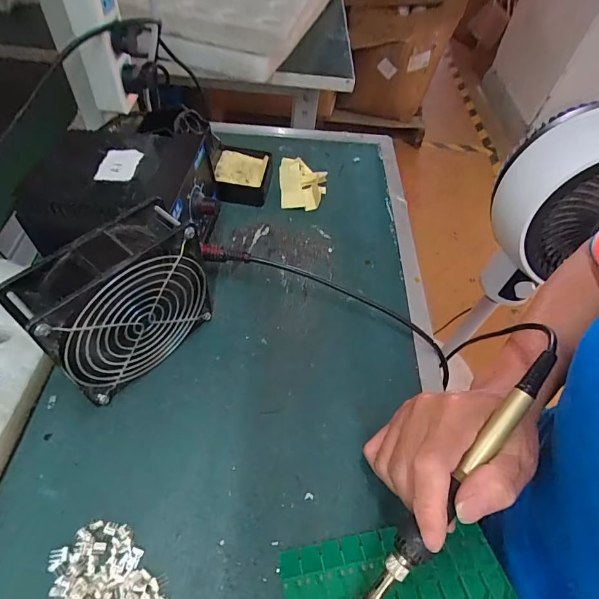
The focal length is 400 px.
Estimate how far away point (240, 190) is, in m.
0.447
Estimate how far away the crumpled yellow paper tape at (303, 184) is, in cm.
46.7
